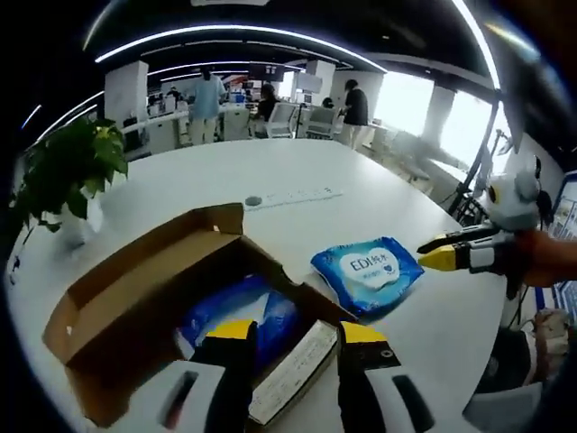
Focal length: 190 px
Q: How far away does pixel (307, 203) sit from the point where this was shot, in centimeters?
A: 45.6 centimeters.
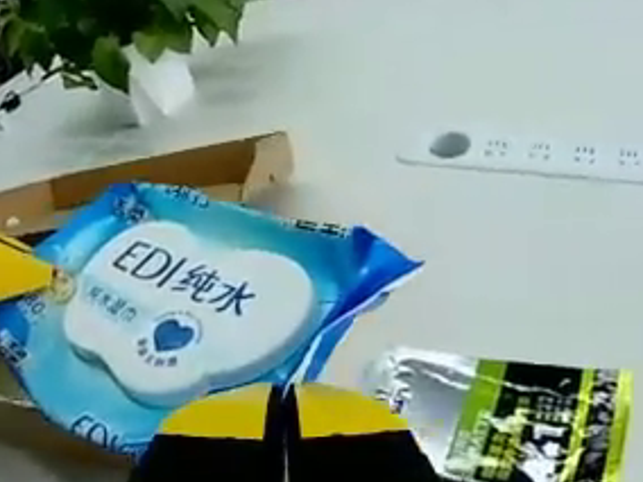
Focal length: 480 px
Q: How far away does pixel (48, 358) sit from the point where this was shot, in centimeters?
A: 15.7 centimeters.
